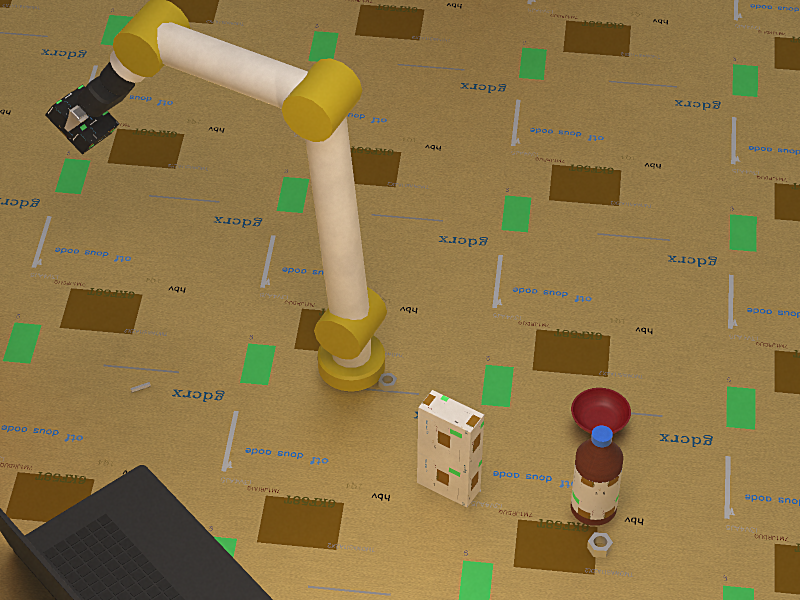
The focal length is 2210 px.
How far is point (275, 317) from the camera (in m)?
3.577
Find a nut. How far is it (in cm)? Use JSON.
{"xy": [600, 550], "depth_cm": 324.9}
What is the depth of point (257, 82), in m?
3.131
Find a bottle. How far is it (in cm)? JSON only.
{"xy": [597, 478], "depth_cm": 321.5}
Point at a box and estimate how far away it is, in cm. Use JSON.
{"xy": [84, 129], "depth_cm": 337.5}
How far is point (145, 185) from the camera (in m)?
3.779
